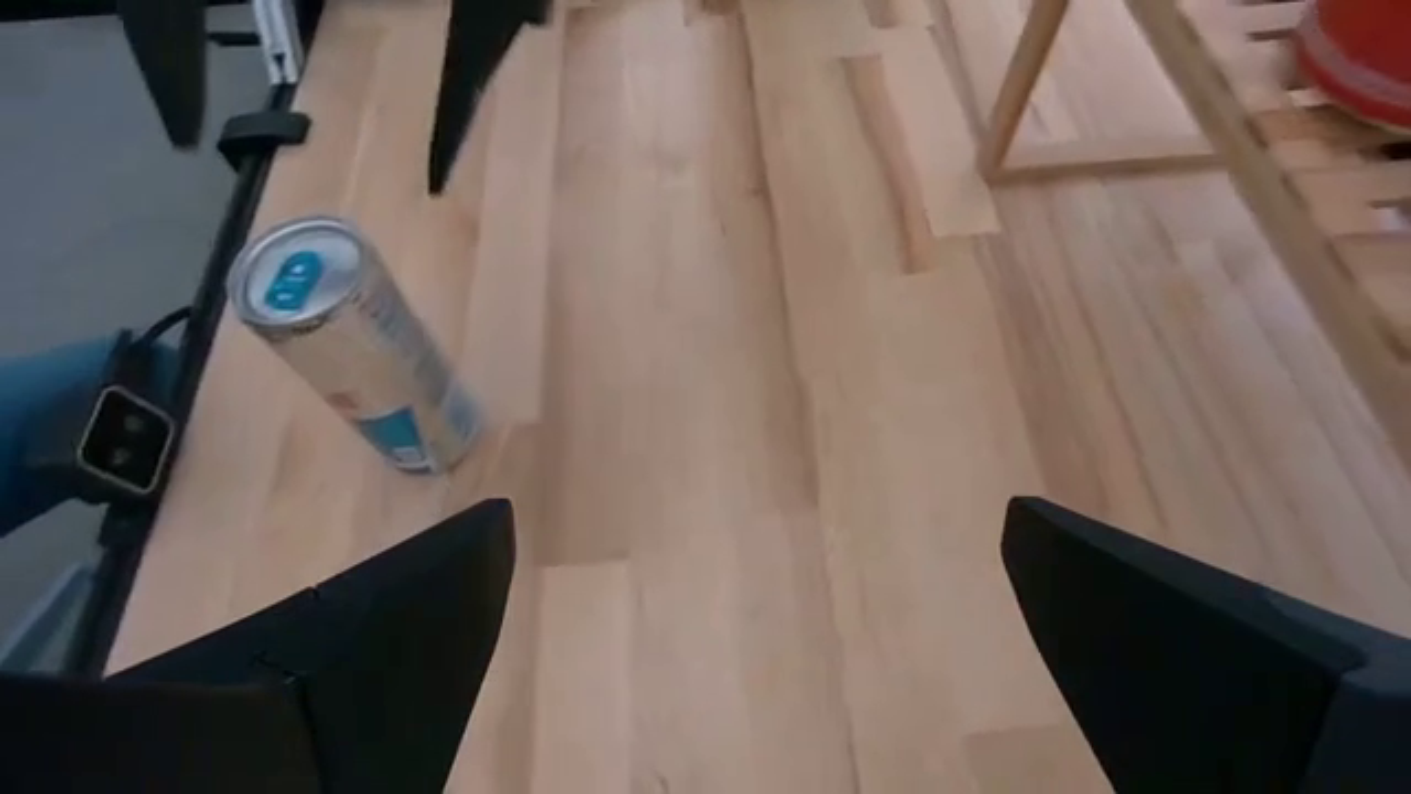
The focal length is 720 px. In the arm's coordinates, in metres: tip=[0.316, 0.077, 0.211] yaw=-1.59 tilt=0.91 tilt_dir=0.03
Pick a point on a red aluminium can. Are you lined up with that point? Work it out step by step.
Red aluminium can: at (1370, 89)
Where the gripper would land, going straight down: (752, 723)
Gap right in the image: about 0.187 m
Gap up in the image: about 0.151 m
Image right, in the arm's axes = (cos(yaw), sin(yaw)) = (cos(-1.59), sin(-1.59)) = (-0.019, -1.000)
Image up, in the arm's axes = (-sin(yaw), cos(yaw)) = (1.000, -0.019)
Move = gap right * image right + gap up * image up = 0.187 * (-0.019, -1.000) + 0.151 * (1.000, -0.019) = (0.147, -0.190) m
Target = tip + move = (0.316, 0.077) + (0.147, -0.190) = (0.463, -0.113) m
Distance to move = sqrt(0.147^2 + (-0.190)^2) = 0.240 m
Lined up (within 0.02 m)? 0.240 >= 0.02, so no
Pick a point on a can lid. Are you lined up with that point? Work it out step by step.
Can lid: at (296, 272)
Where the gripper would land, going straight down: (752, 723)
Gap right in the image: about -0.164 m
Gap up in the image: about 0.133 m
Image right, in the arm's axes = (cos(yaw), sin(yaw)) = (cos(-1.59), sin(-1.59)) = (-0.019, -1.000)
Image up, in the arm's axes = (-sin(yaw), cos(yaw)) = (1.000, -0.019)
Move = gap right * image right + gap up * image up = -0.164 * (-0.019, -1.000) + 0.133 * (1.000, -0.019) = (0.136, 0.161) m
Target = tip + move = (0.316, 0.077) + (0.136, 0.161) = (0.452, 0.238) m
Distance to move = sqrt(0.136^2 + 0.161^2) = 0.211 m
Lined up (within 0.02 m)? 0.211 >= 0.02, so no
